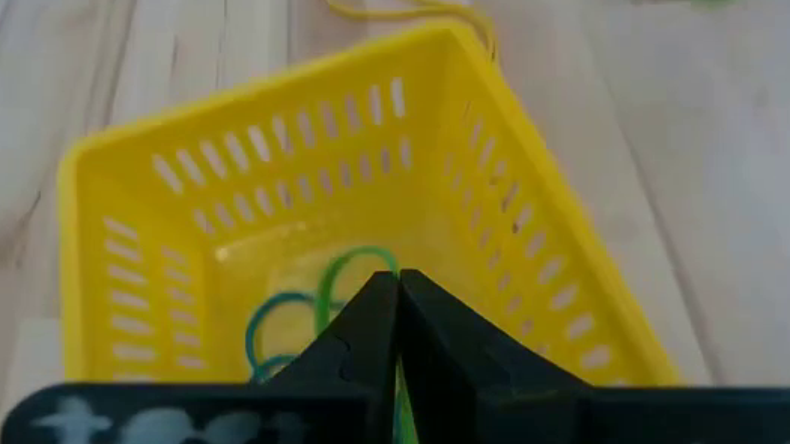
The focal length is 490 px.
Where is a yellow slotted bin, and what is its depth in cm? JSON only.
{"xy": [173, 190], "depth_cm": 14.4}
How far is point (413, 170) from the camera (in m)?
0.165
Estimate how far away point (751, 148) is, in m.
0.163
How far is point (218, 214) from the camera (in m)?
0.156
